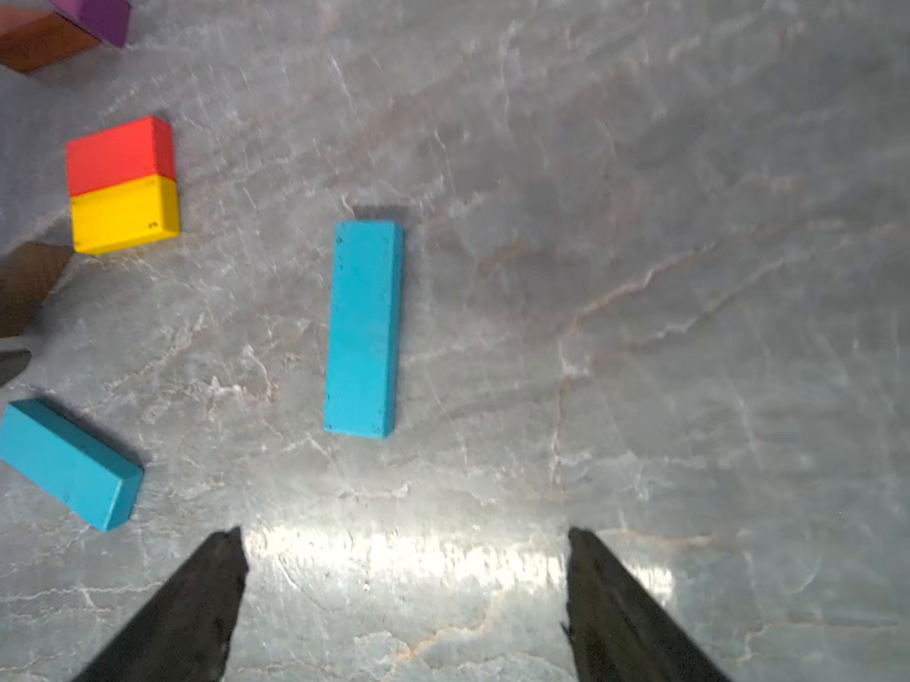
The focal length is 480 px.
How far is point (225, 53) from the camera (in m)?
0.257
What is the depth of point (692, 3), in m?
0.197
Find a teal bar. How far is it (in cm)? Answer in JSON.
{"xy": [364, 329], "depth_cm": 21.3}
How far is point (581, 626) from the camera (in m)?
0.087
